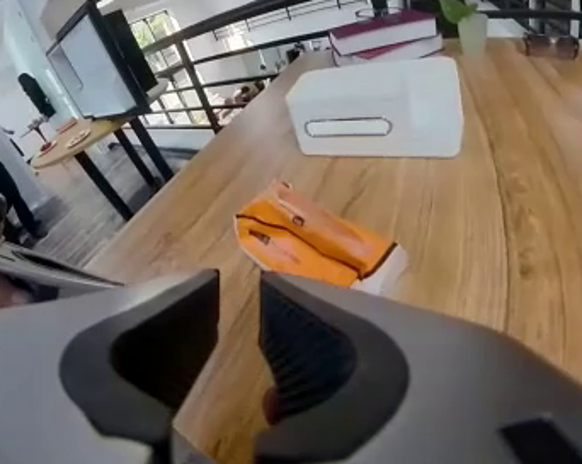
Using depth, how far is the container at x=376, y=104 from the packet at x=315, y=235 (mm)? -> 205 millimeters
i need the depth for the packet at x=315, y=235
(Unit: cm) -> 23 centimeters
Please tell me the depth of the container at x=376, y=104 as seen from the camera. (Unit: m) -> 0.31 meters
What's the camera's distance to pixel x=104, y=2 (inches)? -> 102 inches
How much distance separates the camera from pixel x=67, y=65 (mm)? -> 696 millimeters
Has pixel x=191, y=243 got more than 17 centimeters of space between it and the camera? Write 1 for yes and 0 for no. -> 1
